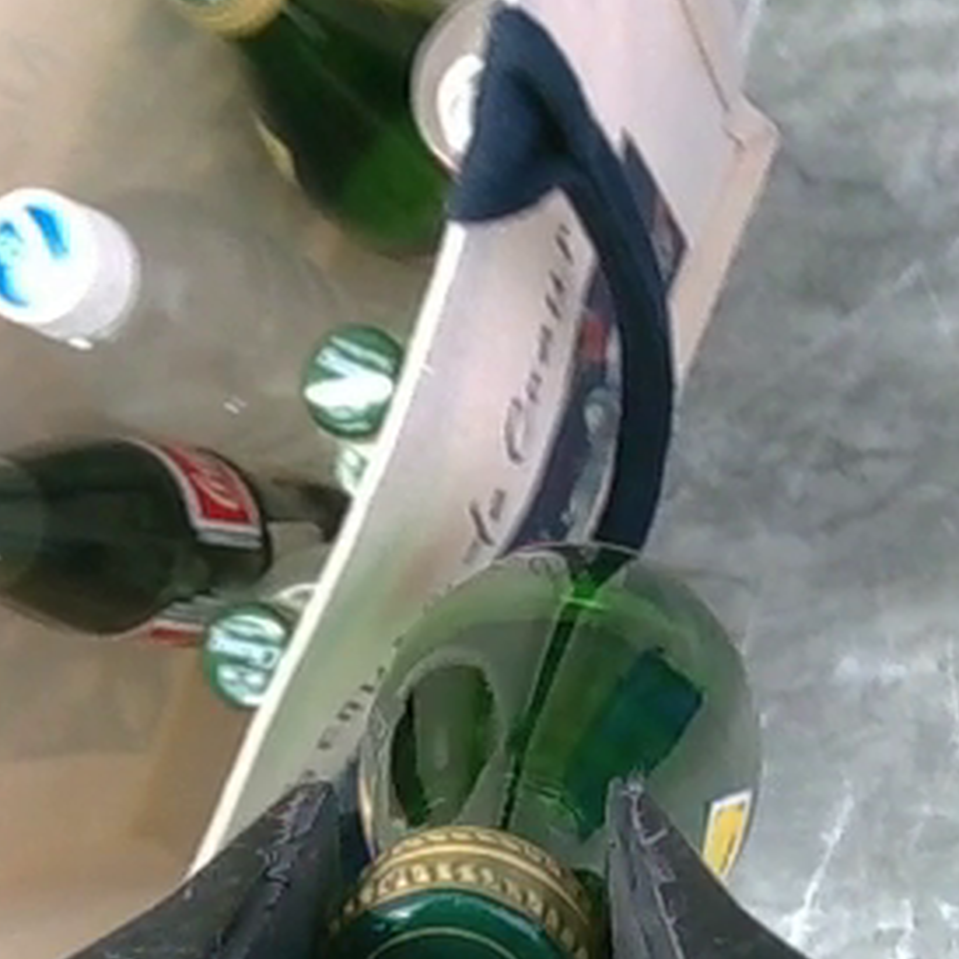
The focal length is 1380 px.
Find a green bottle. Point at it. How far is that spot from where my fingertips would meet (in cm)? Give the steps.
Where the fingertips would meet: at (466, 821), depth ≈ 14.9 cm
Green bottle: at (323, 43), depth ≈ 35.9 cm
Ahead = object depth − fingertip depth = 35.9 − 14.9 = 21.0 cm
Right of the fingertips ≈ -4.5 cm
Down from the fingertips ≈ -17.7 cm
Total distance = √(ahead² + right² + down²) = √(21.0² + (-4.5)² + (-17.7)²) = 27.8 cm
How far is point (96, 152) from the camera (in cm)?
36.7
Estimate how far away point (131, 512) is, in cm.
35.3
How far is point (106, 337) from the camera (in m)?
0.332
